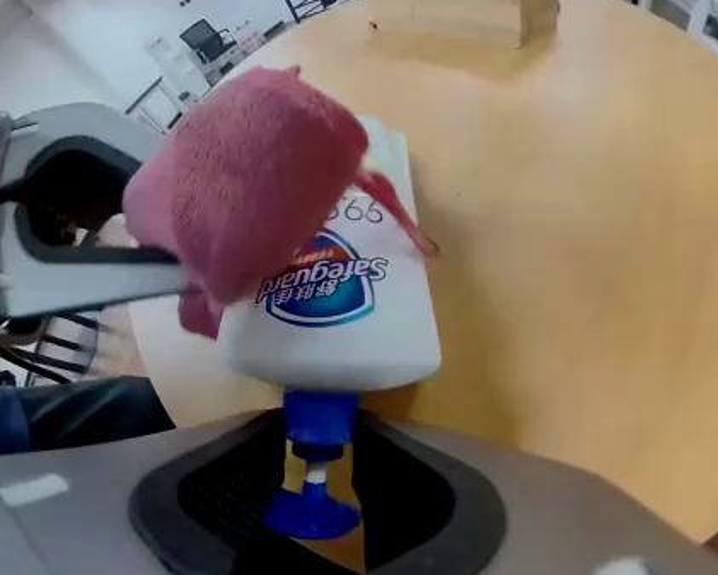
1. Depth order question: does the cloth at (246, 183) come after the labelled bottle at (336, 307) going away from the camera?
Nope
